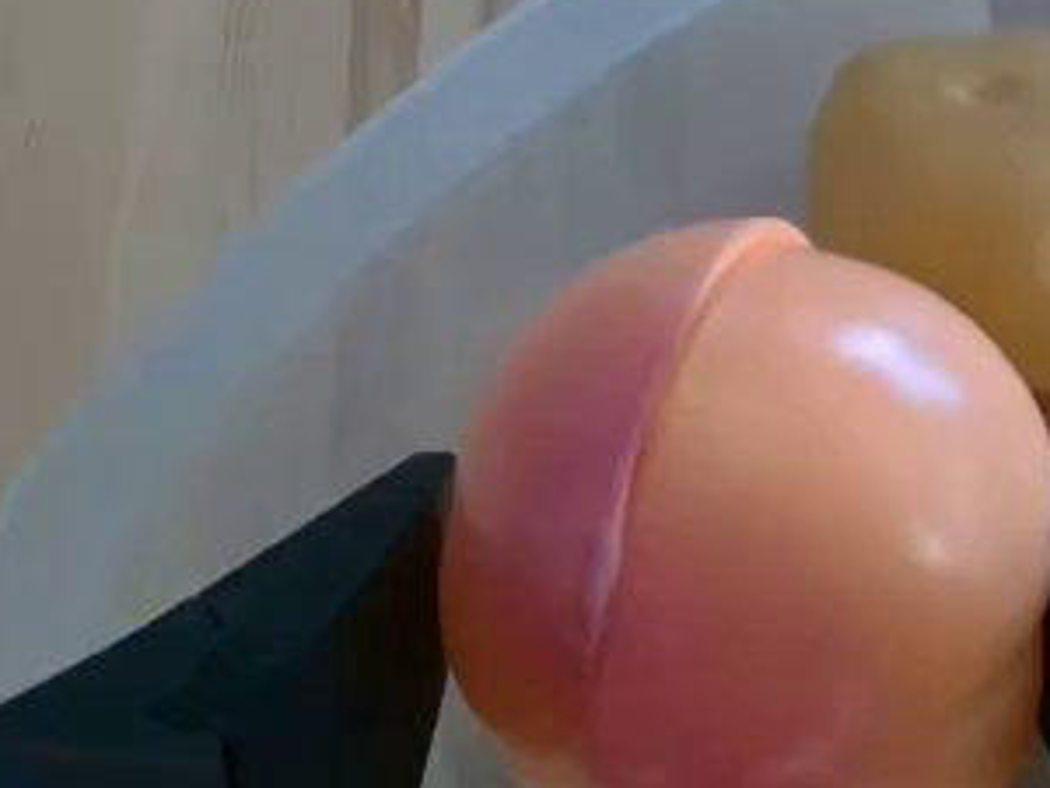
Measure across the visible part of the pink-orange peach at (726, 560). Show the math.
Real span ≈ 4.5 cm
Opposite edges: (450, 522), (1046, 604)
Span in the image = sqrt((1046 - 450)^2 + (604 - 522)^2) = 602 px
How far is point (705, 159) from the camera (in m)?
0.16
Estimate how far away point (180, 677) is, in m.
0.06
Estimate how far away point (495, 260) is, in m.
0.16
